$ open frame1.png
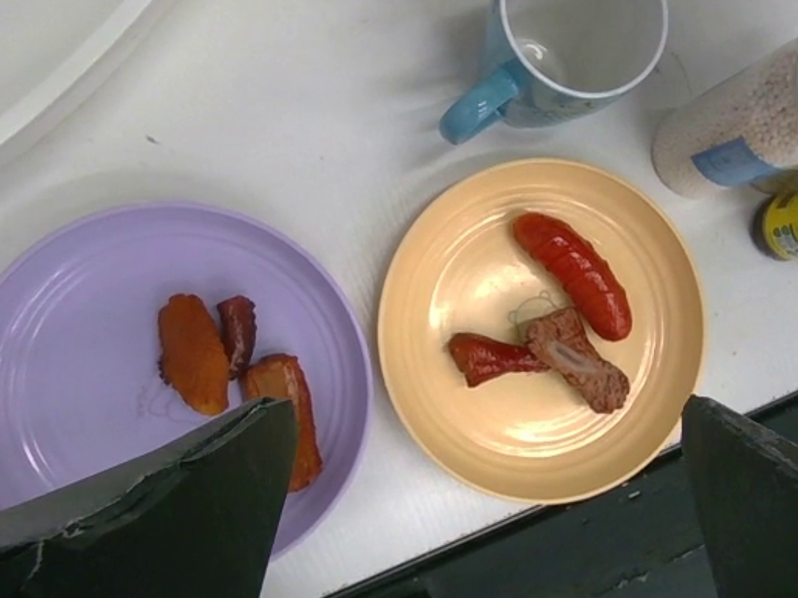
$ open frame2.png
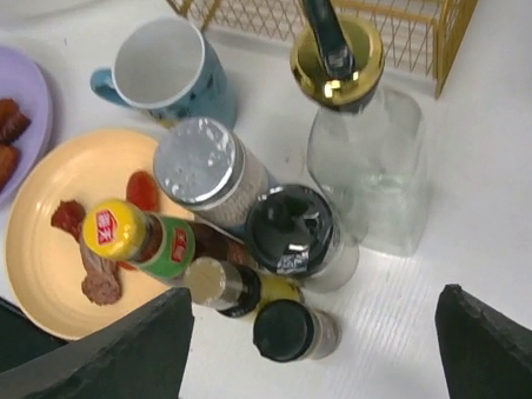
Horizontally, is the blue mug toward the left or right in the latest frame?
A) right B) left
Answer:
B
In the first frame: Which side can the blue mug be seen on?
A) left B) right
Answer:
B
